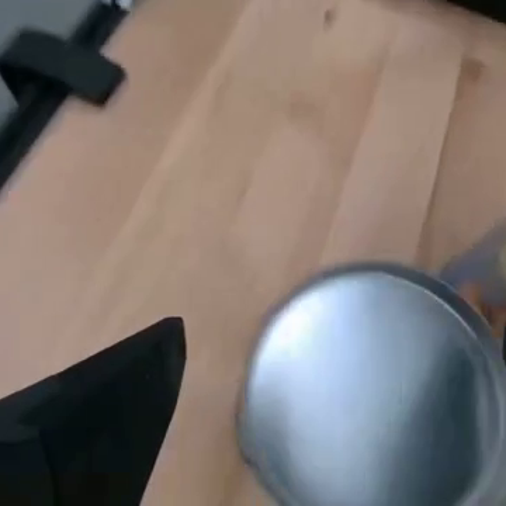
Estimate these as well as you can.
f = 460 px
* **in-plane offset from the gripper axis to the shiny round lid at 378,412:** right: 0.01 metres, then down: 0.02 metres
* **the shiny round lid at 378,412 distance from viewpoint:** 0.11 metres
